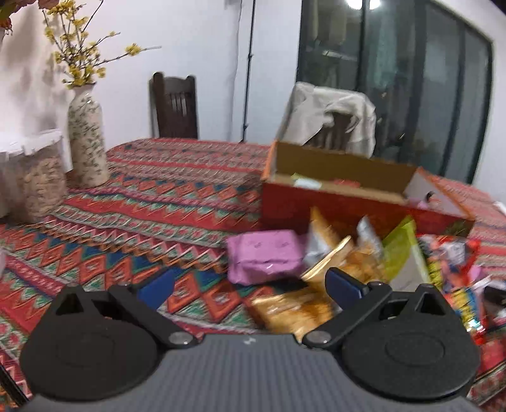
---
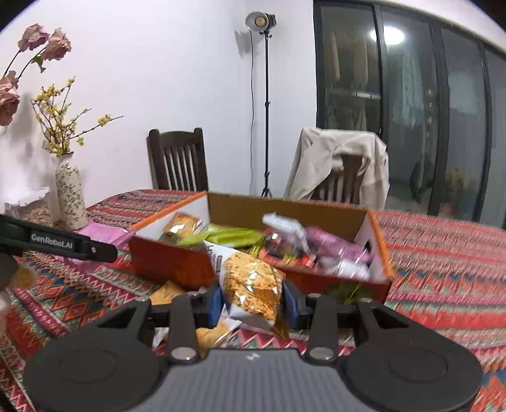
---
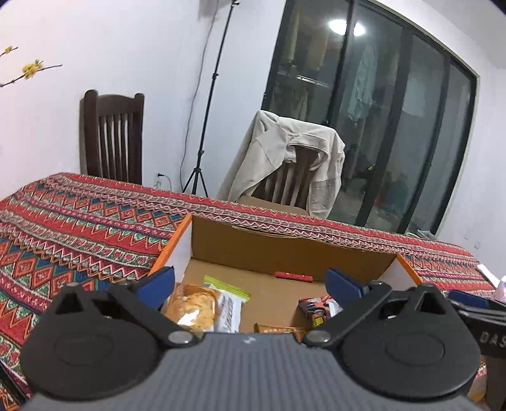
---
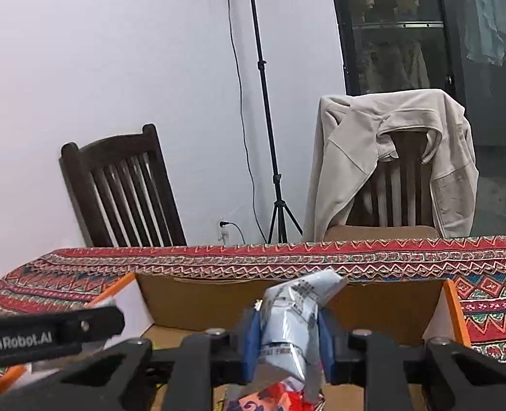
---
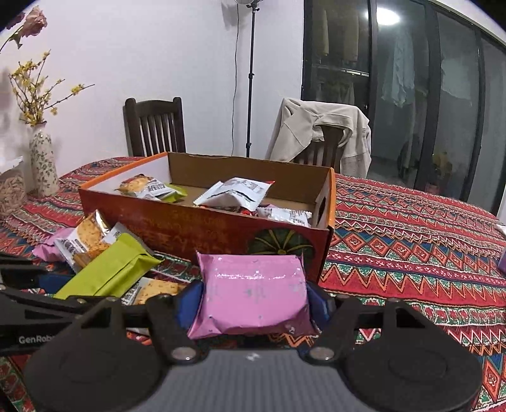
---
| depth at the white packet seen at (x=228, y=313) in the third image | 20.2 cm |
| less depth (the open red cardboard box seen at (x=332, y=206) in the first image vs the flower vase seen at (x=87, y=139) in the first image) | The open red cardboard box |
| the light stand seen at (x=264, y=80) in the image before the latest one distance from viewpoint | 164.0 cm |
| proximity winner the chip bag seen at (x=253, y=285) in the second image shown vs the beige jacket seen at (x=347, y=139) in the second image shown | The chip bag |
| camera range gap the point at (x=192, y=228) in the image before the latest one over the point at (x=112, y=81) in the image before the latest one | 39.2 cm |
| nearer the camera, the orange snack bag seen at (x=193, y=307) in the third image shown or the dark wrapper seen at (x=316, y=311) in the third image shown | The orange snack bag |
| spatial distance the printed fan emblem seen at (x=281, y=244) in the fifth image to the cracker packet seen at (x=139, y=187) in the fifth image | 24.8 cm |
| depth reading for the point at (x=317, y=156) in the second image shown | 118.9 cm |
